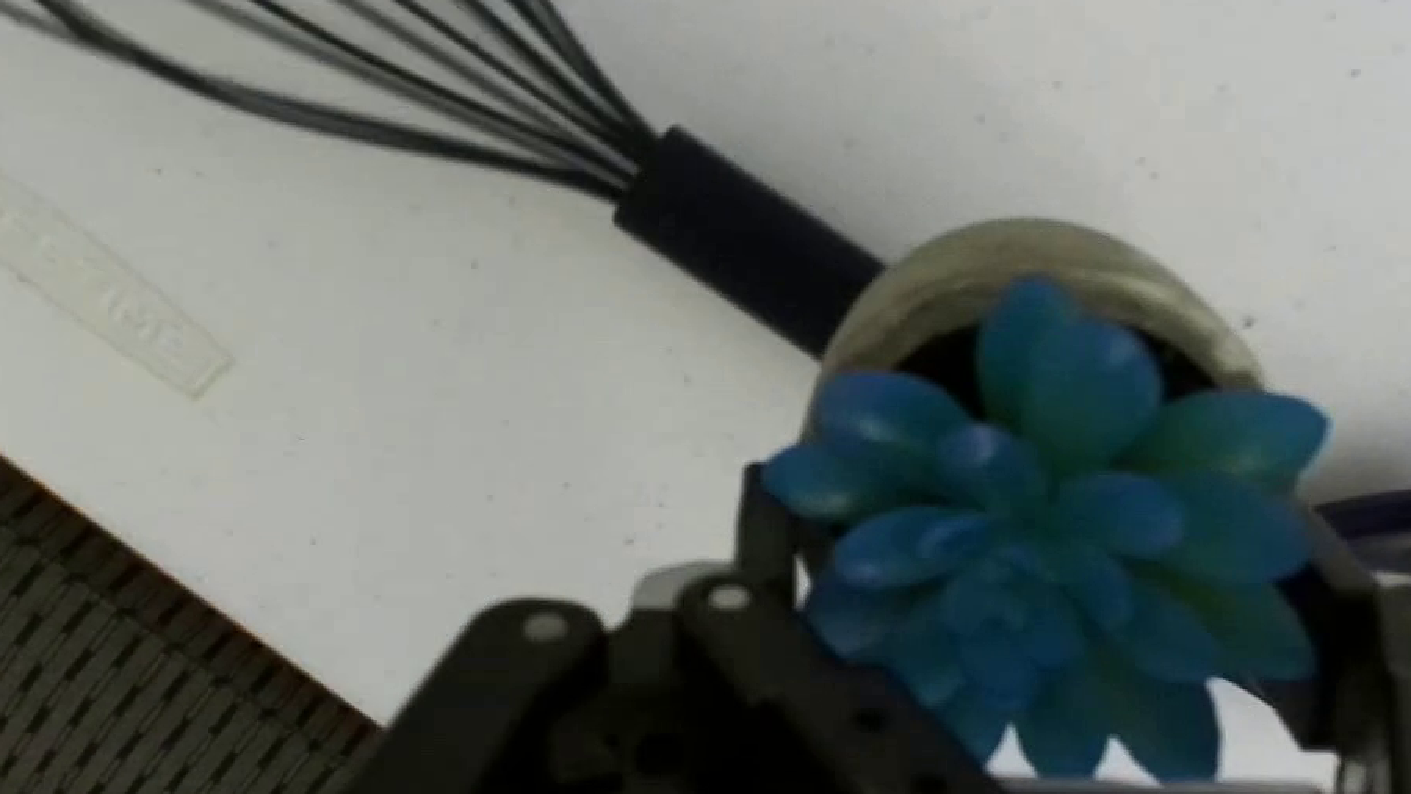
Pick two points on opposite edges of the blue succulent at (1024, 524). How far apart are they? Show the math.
Physical span: about 6.4 cm
Endpoints: (811, 422), (1313, 662)
Apparent span = sqrt((1313 - 811)^2 + (662 - 422)^2) = 556 px
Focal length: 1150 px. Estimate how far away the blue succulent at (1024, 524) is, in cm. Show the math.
Distance = focal length * physical span / apparent span = 1150 * 6.4 / 556 = 13.2 cm
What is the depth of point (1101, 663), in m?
0.130
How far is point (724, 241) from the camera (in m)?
0.212
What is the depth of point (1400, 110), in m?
0.214
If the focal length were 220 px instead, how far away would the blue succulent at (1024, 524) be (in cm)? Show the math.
Distance = focal length * physical span / apparent span = 220 * 6.4 / 556 = 2.5 cm
